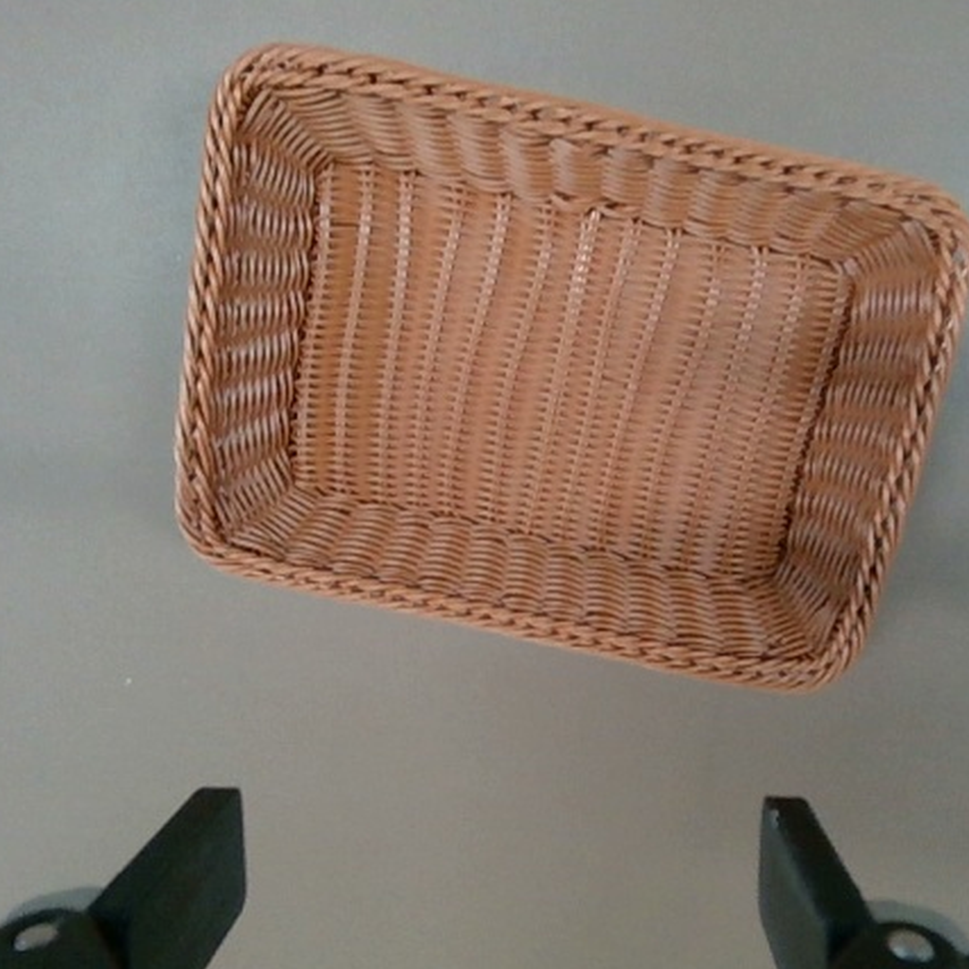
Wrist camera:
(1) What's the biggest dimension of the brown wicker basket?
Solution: 34.2 centimetres
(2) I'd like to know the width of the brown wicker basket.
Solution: 24.3 centimetres
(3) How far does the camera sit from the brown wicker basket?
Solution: 45.9 centimetres
